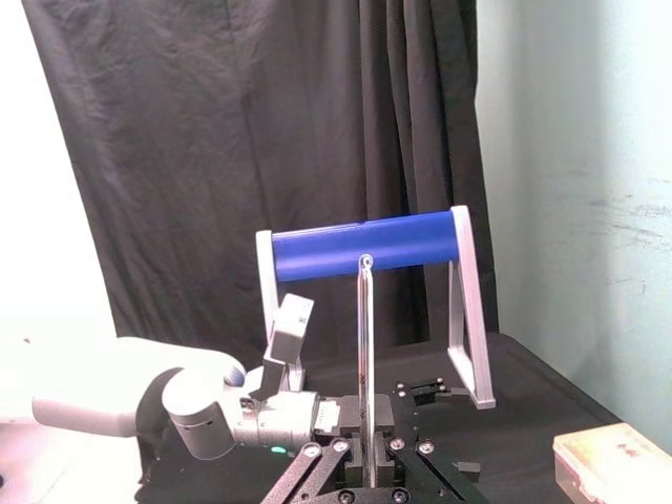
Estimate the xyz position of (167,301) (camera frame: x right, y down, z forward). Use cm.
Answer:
(-61.8, 15.5, 147.7)

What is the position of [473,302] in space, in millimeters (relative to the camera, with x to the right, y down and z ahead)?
(185, 62, 575)

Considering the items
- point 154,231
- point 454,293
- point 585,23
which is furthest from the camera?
point 154,231

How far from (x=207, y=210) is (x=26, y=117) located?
77.1cm

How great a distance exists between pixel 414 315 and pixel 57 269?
1387 mm

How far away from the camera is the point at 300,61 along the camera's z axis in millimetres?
1173

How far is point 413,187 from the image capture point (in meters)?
0.995

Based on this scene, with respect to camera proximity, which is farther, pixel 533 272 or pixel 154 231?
pixel 154 231

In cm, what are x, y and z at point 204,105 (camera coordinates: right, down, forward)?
(-42.0, -47.4, 127.2)

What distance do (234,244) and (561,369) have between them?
40.92 inches

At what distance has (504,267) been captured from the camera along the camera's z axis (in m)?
1.349

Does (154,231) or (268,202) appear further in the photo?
(154,231)

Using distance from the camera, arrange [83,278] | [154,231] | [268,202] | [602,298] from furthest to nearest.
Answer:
[83,278] → [154,231] → [268,202] → [602,298]

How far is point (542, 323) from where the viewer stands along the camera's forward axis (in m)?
1.174

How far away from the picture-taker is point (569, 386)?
59.7cm

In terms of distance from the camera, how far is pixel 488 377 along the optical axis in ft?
1.879

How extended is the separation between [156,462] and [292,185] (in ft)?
2.858

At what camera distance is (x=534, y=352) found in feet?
4.068

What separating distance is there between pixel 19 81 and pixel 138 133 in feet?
1.653

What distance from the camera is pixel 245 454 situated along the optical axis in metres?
0.555

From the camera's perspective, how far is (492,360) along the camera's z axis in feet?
2.305

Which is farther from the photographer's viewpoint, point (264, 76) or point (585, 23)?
point (264, 76)

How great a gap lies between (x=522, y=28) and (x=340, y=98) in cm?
48.8
